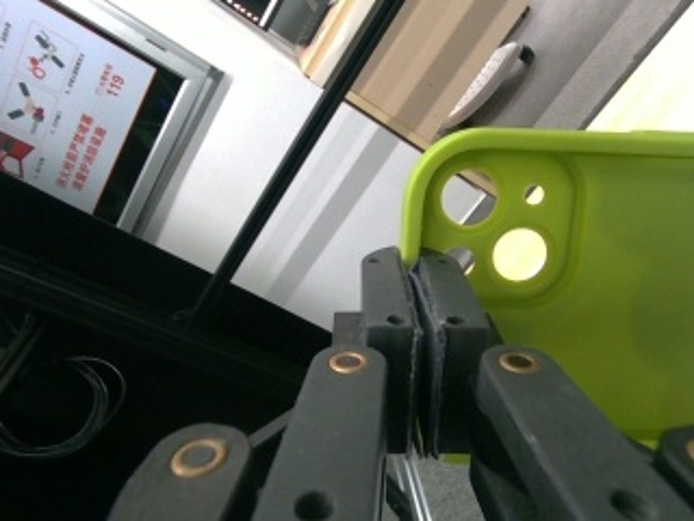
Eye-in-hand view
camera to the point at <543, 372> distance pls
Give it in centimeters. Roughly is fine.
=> From the viewpoint of this photo, the point at <543, 372> is 7 cm away.
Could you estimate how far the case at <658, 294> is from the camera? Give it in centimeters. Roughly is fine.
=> The z-distance from the camera to the case at <658, 294> is 9 cm.
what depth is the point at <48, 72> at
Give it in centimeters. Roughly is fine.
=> The estimated depth of the point at <48, 72> from the camera is 113 cm.
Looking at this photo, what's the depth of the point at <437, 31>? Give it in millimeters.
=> The point at <437, 31> sits 1236 mm from the camera.
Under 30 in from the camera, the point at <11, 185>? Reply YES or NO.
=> NO
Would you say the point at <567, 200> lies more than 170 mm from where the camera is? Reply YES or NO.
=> NO
